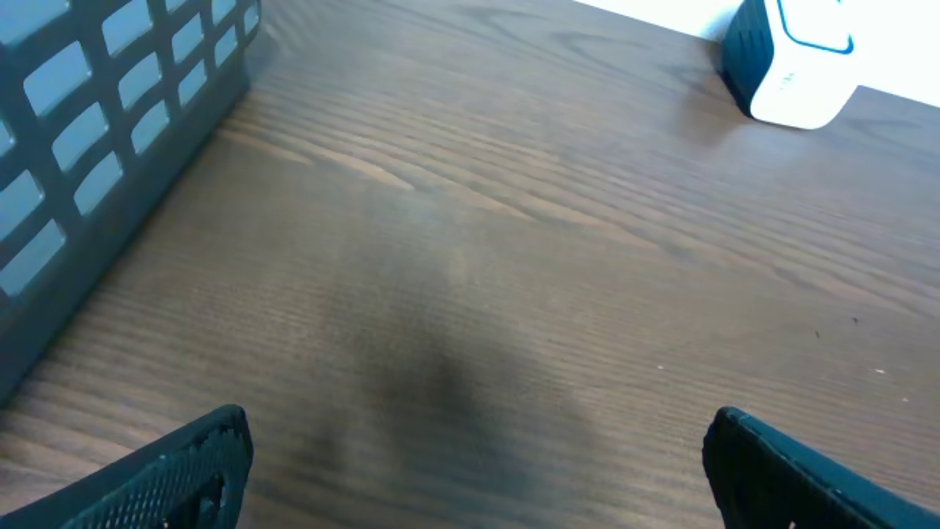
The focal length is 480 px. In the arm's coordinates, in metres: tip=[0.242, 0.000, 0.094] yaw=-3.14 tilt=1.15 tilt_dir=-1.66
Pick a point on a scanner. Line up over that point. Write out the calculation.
Scanner: at (793, 66)
Going straight down, the gripper lands: below the picture
Error right in the picture ≈ 0.276 m
Error up in the picture ≈ 0.341 m
Picture right, in the arm's axes = (cos(yaw), sin(yaw)) = (cos(-3.14), sin(-3.14)) = (-1.000, -0.002)
Picture up, in the arm's axes = (-sin(yaw), cos(yaw)) = (0.002, -1.000)
Move = error right · picture right + error up · picture up = 0.276 · (-1.000, -0.002) + 0.341 · (0.002, -1.000) = (-0.275, -0.342) m
Goal = tip + move = (0.242, 0.000) + (-0.275, -0.342) = (-0.033, -0.342) m
Distance to move = √((-0.275)² + (-0.342)²) = 0.439 m
Lined up to begin with (within 0.02 m)? 0.439 ≥ 0.02, so no
